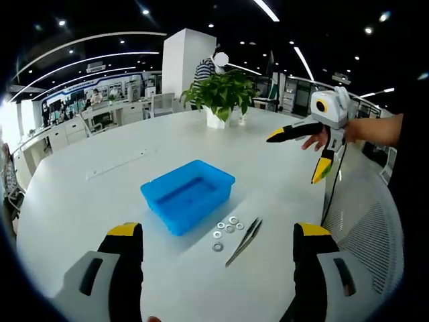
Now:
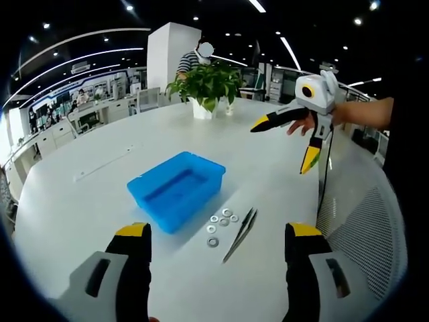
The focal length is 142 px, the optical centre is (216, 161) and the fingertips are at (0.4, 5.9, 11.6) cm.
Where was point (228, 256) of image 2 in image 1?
[231, 261]
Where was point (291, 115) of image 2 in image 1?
[306, 128]
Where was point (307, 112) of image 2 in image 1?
[321, 127]
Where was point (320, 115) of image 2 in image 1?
[332, 129]
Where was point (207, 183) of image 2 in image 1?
[217, 191]
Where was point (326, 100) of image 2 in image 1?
[339, 114]
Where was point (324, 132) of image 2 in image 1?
[336, 145]
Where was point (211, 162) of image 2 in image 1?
[222, 172]
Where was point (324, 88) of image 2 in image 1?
[336, 103]
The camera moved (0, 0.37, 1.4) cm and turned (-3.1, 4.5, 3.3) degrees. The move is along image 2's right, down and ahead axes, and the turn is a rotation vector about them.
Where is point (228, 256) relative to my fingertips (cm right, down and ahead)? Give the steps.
Same point in image 1: (231, 261)
Lens distortion: too large to triangulate
Estimated depth ≈ 17.8 cm
Right of the camera ≈ 1.8 cm
Down from the camera ≈ 14.2 cm
Offset = (right, down, depth) − fingertips = (1.8, 14.2, 17.8) − (0.4, 5.9, 11.6) = (1.4, 8.3, 6.2) cm
Would closing now pinch that exact spot? no
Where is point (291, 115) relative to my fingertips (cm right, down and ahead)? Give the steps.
Same point in image 1: (306, 128)
Lens distortion: too large to triangulate
Estimated depth ≈ 24.5 cm
Right of the camera ≈ 14.9 cm
Down from the camera ≈ -9.3 cm
Offset = (right, down, depth) − fingertips = (14.9, -9.3, 24.5) − (0.4, 5.9, 11.6) = (14.5, -15.2, 12.9) cm
Would closing now pinch that exact spot? no
